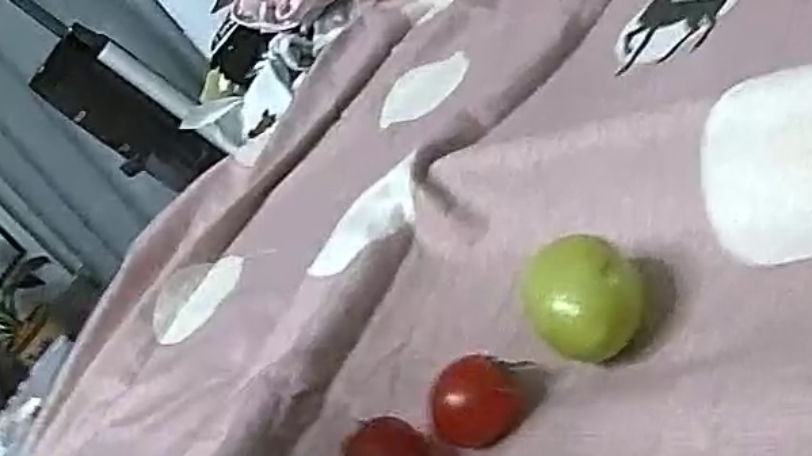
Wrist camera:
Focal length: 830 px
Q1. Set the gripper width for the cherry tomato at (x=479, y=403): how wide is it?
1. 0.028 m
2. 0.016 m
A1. 1

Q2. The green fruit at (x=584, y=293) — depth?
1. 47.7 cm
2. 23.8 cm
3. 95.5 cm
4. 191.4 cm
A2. 2

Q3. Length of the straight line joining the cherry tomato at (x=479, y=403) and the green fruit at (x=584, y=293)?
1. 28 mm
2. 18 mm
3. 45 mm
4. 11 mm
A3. 3

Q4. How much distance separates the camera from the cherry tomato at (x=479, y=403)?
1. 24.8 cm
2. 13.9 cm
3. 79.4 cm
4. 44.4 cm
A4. 1

